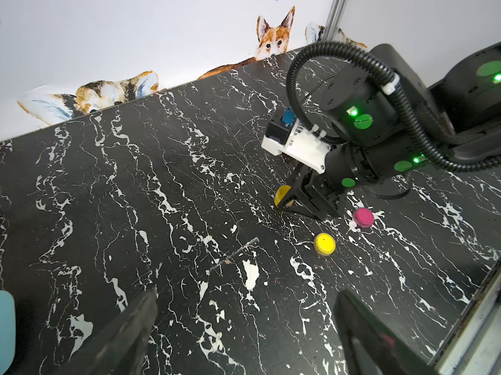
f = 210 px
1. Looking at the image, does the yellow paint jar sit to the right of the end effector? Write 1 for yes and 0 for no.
1
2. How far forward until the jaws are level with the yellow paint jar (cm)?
20.8 centimeters.
